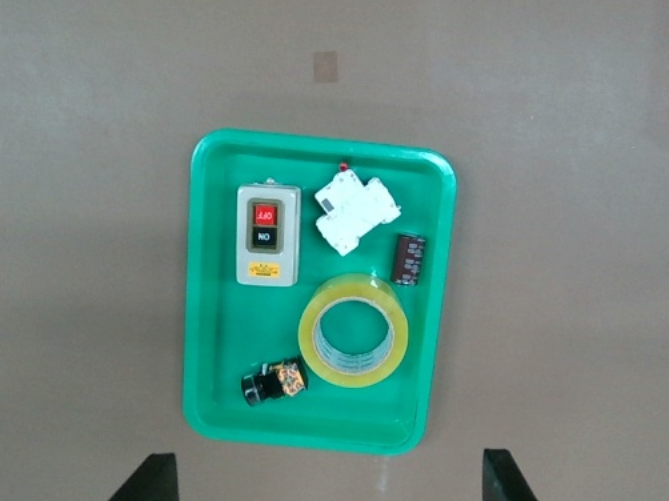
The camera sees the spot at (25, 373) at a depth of 597 millimeters.
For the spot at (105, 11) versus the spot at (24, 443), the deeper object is the spot at (24, 443).
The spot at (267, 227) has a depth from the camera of 500 millimeters.
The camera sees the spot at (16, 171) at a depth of 558 millimeters.
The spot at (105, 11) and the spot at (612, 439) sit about 713 millimeters from each other.
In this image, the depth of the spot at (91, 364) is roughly 591 millimeters.
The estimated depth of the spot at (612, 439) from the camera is 573 millimeters.
